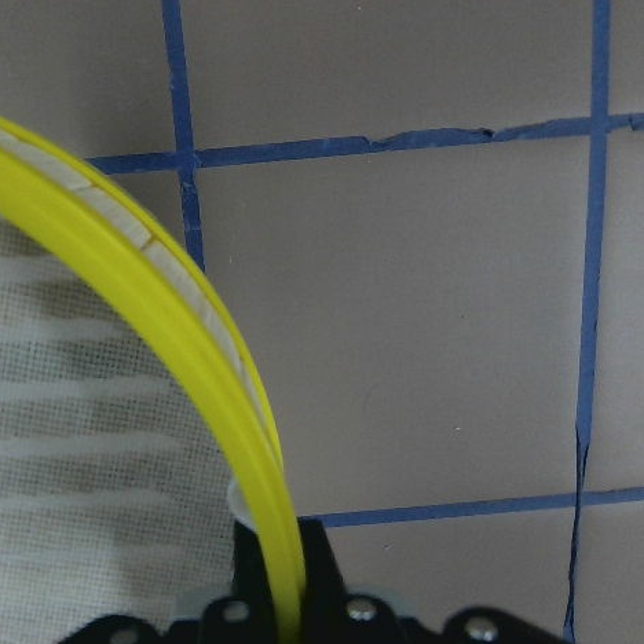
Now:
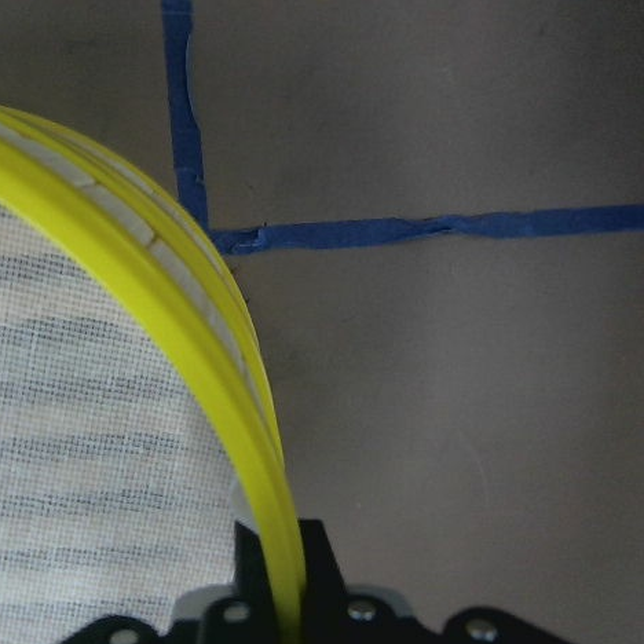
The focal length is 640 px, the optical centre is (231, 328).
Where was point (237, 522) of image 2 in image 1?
moved
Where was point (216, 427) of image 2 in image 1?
moved
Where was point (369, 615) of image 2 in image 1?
on the gripper
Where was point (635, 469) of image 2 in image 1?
hidden
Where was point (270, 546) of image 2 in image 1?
moved
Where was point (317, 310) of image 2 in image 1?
out of view
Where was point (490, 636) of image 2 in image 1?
on the gripper
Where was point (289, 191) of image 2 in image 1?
out of view
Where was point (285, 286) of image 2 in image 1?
out of view
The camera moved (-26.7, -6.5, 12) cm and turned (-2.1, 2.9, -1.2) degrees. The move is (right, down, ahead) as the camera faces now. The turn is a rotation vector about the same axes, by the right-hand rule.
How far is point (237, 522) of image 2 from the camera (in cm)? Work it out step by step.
Match in image 1: it moved, so can't triangulate
Depth by eye ~ 15.6 cm
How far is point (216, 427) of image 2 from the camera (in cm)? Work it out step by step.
Match in image 1: it moved, so can't triangulate
Depth by eye ~ 11.9 cm
